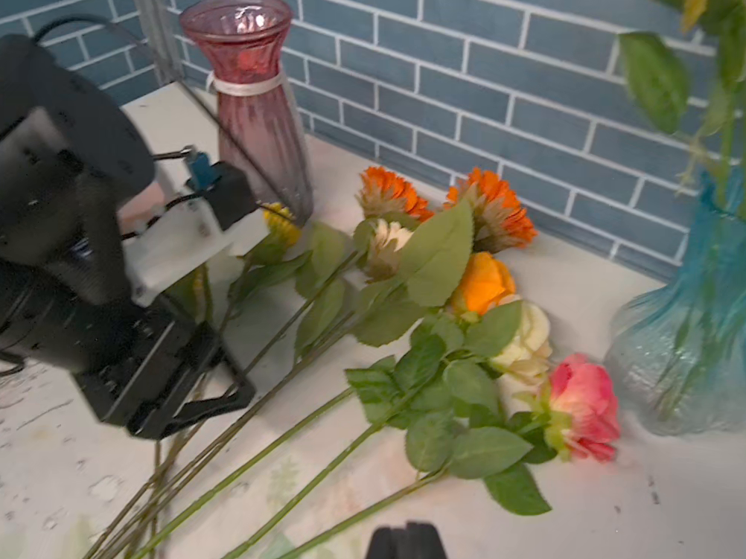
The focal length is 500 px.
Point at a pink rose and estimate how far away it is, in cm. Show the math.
Pixel: (581, 430)
Edge pixels: (549, 404), (617, 409)
Span in the image = √((617 - 549)² + (409 - 404)²) = 68 px
True span ≈ 5.1 cm
Distance = focal length × true span / span in the image = 500 × 5.1 / 68 = 37.5 cm
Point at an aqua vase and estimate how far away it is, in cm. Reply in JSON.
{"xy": [680, 352], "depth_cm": 36.9}
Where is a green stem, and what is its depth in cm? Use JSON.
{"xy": [348, 523], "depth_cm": 36.6}
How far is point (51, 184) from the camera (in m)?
0.194
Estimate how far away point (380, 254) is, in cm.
47.7
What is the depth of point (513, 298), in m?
0.471
